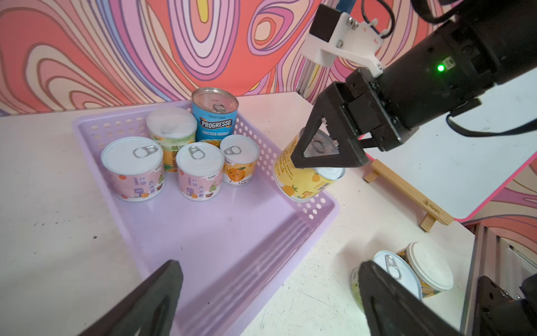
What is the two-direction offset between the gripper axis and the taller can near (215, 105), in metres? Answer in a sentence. I'd say 0.097m left and 0.024m up.
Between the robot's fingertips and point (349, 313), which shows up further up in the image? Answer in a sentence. The robot's fingertips are further up in the image.
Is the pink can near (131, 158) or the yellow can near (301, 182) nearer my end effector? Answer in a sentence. The yellow can is closer.
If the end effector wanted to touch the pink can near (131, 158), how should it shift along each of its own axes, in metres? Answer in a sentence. The gripper should go 0.199m left, 0.026m down and 0.184m forward.
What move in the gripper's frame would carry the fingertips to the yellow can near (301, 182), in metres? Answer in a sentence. It's 0.041m right, 0.041m down and 0.145m forward.
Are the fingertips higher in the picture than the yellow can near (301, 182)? No.
